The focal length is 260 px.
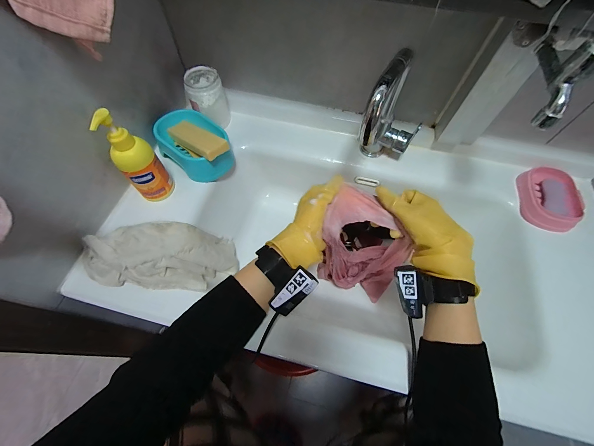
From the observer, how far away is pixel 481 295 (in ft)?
1.622

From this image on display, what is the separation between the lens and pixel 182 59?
1.827ft

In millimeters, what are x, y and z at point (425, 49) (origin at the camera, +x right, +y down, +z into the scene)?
(219, -297, 439)

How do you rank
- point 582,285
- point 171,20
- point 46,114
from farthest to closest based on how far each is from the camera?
point 171,20 → point 582,285 → point 46,114

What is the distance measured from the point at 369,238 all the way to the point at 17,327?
0.615 m

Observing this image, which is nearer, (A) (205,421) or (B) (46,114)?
(B) (46,114)

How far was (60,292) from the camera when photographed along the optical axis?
0.403 meters

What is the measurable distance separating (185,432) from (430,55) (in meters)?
0.854

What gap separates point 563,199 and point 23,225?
0.874 meters

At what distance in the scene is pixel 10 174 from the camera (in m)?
0.308

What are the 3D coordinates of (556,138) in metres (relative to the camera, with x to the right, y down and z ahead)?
(0.520, -0.169, 0.513)

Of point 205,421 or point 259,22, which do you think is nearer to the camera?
point 259,22

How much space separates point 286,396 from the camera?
0.949 meters

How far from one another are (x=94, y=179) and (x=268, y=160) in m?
0.330

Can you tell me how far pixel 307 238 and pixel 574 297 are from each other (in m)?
0.450

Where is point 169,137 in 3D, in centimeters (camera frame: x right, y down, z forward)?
(-25.4, -16.9, 50.9)

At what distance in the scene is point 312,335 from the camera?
0.411 meters

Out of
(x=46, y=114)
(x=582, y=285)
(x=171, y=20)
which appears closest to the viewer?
(x=46, y=114)

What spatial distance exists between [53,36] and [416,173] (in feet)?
1.997

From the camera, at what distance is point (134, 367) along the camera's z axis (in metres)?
0.287

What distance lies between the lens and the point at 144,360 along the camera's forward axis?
295 mm

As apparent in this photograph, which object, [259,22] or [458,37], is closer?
[458,37]

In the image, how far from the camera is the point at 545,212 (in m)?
0.474
